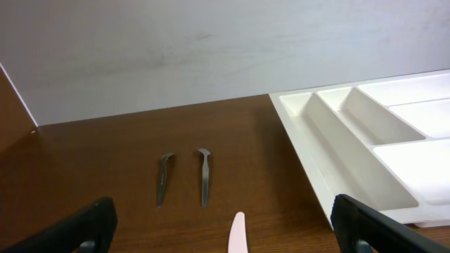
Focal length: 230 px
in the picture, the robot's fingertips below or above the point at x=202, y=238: above
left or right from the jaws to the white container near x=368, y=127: right
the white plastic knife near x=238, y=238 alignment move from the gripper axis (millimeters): 15 right, 162 down
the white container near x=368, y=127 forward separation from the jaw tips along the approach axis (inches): 12
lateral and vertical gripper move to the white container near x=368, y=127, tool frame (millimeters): 257 right, 109 down
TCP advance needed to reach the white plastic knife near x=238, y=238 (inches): 4
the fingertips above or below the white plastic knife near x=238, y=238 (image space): above
